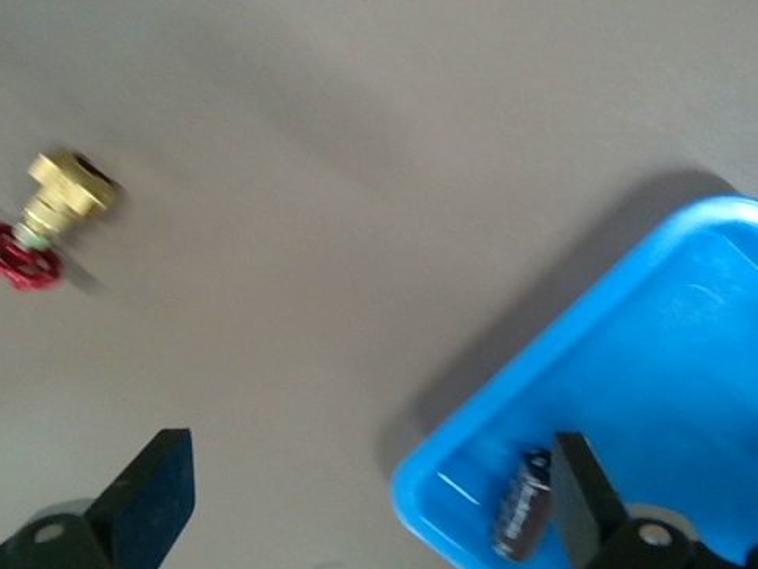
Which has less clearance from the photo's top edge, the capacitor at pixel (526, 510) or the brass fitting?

The brass fitting

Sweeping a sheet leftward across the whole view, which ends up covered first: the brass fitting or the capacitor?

The capacitor

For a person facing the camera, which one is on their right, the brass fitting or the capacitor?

The brass fitting

